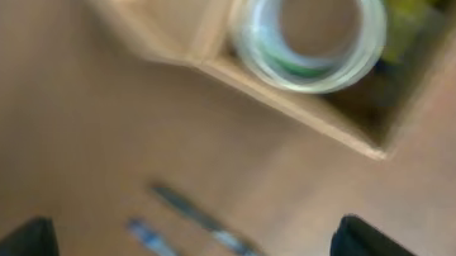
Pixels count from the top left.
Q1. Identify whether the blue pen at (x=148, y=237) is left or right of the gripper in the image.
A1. left

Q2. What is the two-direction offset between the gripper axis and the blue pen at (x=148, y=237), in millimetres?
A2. left: 59 millimetres, down: 271 millimetres

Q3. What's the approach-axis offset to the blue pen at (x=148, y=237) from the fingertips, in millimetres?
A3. 266 millimetres

